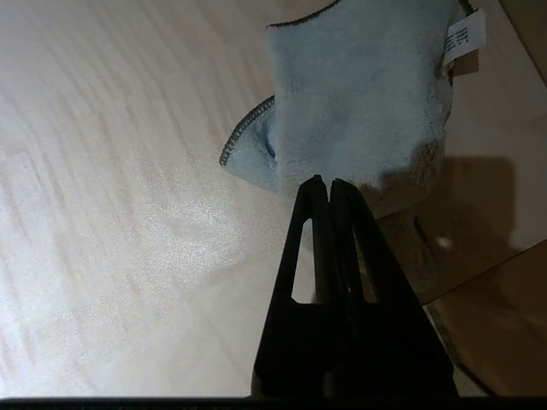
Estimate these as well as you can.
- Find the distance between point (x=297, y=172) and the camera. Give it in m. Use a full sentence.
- The camera is separated from point (x=297, y=172) by 0.172 metres.
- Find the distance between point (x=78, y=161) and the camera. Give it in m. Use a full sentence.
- The camera is separated from point (x=78, y=161) by 0.245 metres.
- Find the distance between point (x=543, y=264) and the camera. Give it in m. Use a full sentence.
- The camera is separated from point (x=543, y=264) by 0.211 metres.
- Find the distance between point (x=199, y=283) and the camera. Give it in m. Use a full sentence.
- The camera is separated from point (x=199, y=283) by 0.236 metres.
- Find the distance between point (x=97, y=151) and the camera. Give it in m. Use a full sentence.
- The camera is separated from point (x=97, y=151) by 0.244 metres.
